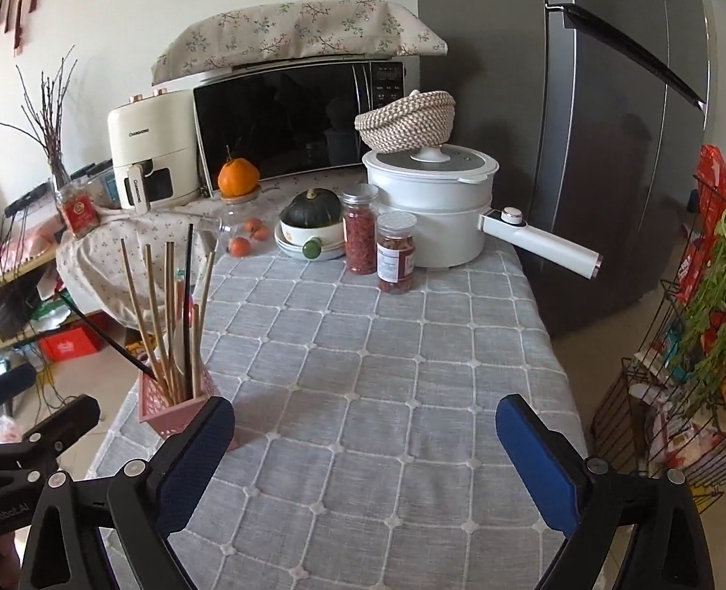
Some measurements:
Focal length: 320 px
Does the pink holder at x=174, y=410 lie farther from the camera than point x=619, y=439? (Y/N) N
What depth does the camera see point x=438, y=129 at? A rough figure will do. 46 centimetres
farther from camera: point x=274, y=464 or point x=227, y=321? Point x=227, y=321
